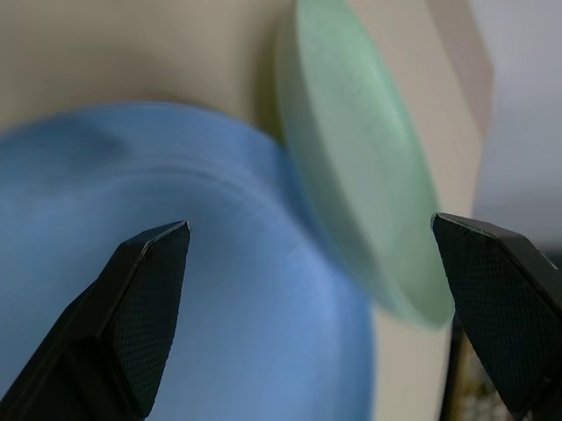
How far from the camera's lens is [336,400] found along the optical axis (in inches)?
7.32

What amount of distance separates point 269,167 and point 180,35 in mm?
73

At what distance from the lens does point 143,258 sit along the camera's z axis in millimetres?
71

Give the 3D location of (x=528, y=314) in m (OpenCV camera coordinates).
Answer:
(0.047, 0.020, 0.064)

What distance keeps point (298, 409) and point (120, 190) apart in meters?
0.132

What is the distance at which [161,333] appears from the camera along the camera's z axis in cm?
7.7

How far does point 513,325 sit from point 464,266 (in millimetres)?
20

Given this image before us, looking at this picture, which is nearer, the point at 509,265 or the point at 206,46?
the point at 509,265

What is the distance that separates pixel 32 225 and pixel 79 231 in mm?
13

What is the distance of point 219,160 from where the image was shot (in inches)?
5.98

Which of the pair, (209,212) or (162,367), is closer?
(162,367)

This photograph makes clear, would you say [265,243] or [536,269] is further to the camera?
[265,243]

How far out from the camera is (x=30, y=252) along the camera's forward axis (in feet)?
0.336

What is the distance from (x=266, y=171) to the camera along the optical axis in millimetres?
166

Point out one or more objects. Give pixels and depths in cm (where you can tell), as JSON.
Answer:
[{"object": "green plate", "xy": [360, 194]}, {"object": "blue plate", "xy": [233, 289], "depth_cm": 15.6}]

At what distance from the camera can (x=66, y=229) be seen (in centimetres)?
11.0

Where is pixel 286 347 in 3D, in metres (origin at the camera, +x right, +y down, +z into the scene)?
(0.005, 0.068, 0.172)

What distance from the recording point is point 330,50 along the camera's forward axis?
0.214 metres
